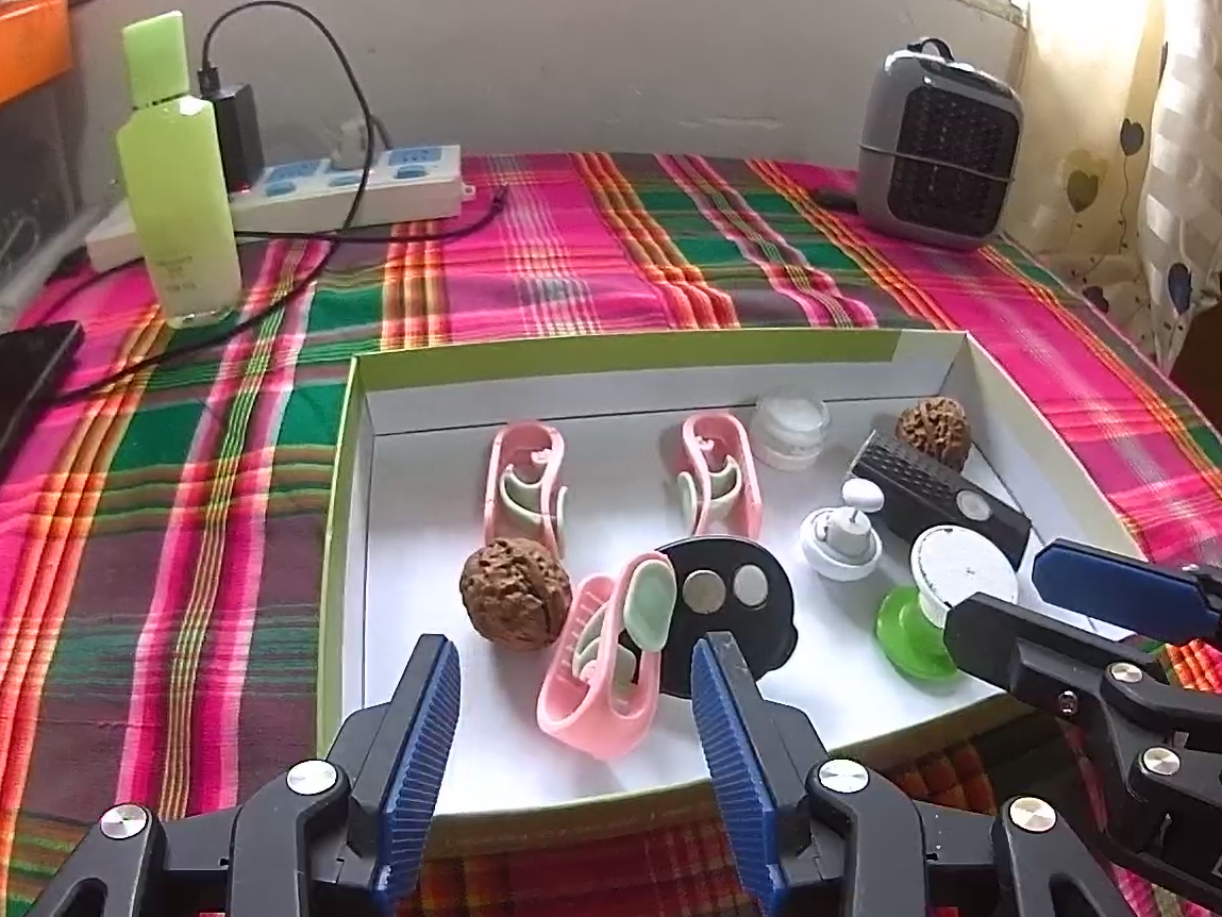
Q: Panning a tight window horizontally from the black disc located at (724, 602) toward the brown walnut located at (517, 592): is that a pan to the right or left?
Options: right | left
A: left
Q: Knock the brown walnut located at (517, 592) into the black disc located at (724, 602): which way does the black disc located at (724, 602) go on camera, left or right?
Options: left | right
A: right
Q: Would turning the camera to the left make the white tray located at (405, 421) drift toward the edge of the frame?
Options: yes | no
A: no
